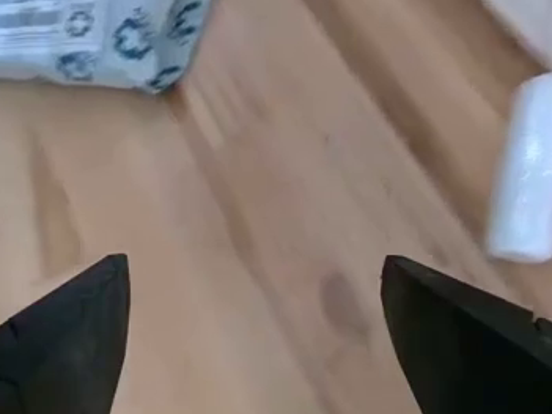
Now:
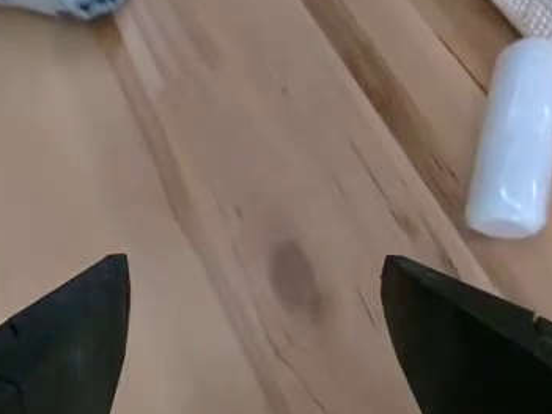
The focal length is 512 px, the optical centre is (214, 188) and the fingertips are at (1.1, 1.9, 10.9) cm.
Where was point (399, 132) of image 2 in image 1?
[431, 170]
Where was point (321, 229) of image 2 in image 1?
[363, 262]
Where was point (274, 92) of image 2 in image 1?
[318, 139]
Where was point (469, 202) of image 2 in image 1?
[489, 228]
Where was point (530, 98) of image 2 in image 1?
[543, 127]
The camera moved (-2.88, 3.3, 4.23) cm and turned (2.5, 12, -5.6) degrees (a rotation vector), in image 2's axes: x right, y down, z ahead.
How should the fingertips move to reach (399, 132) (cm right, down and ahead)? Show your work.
In image 1: (431, 170)
Lens distortion: small
Corrected for the turn = (431, 170) rotated by (-2.5, -12, 5.6) degrees = (313, 208)
Shift in x = 313 - 399 = -86 px
Pixels from centre = 313 - 214 = 99 px
Depth = (focal length · move right - pixels from centre · move ahead) / shift = (512 · (-2.88) - 99 · 4.23) / (-86) = (-1474.56 - 418.77) / (-86) = -1893.33 / (-86) = 22.0 cm
Right of the camera = (x - centre x) · depth / focal length = (399 - 214) · 22.0 / 512 = 7.9 cm
Down from the camera = (y - centre y) · depth / focal length = (132 - 188) · 22.0 / 512 = -2.4 cm
Offset = (right, down, depth) - fingertips = (7.9, -2.4, 22.0) - (1.1, 1.9, 10.9) = (6.8, -4.3, 11.1) cm
Is that point where the fingertips would close? no
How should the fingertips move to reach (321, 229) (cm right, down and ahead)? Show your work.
In image 1: (363, 262)
Lens distortion: small
Corrected for the turn = (363, 262) rotated by (-2.5, -12, 5.6) degrees = (244, 291)
Shift in x = 244 - 321 = -77 px
Pixels from centre = 244 - 214 = 30 px
Depth = (focal length · move right - pixels from centre · move ahead) / shift = (512 · (-2.88) - 30 · 4.23) / (-77) = (-1474.56 - 126.9) / (-77) = -1601.46 / (-77) = 20.8 cm
Right of the camera = (x - centre x) · depth / focal length = (321 - 214) · 20.8 / 512 = 4.3 cm
Down from the camera = (y - centre y) · depth / focal length = (229 - 188) · 20.8 / 512 = 1.7 cm
Offset = (right, down, depth) - fingertips = (4.3, 1.7, 20.8) - (1.1, 1.9, 10.9) = (3.2, -0.2, 9.9) cm
Is that point where the fingertips would close? no
